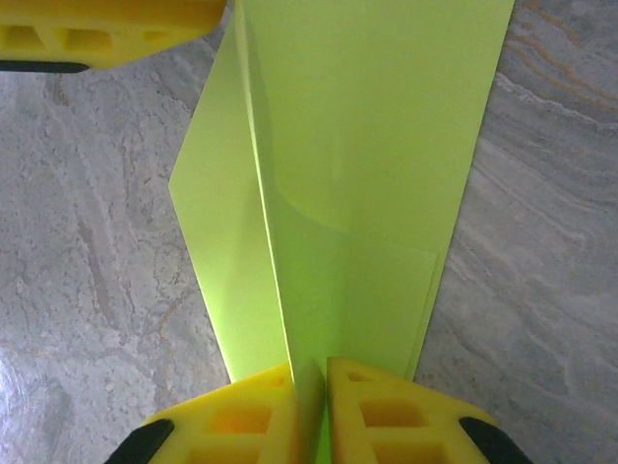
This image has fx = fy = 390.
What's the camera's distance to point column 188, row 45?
The depth is 147 millimeters.
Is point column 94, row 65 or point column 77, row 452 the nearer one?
The closer one is point column 94, row 65.
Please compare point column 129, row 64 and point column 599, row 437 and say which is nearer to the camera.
Point column 599, row 437, I think.
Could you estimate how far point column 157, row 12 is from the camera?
Point column 157, row 12 sits about 75 millimeters away.
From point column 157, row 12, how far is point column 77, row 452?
I'd say 131 millimeters.
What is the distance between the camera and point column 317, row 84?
Its depth is about 118 millimeters.
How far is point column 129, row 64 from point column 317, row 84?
About 89 millimeters.
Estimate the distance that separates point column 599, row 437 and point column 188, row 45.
Close to 169 millimeters.
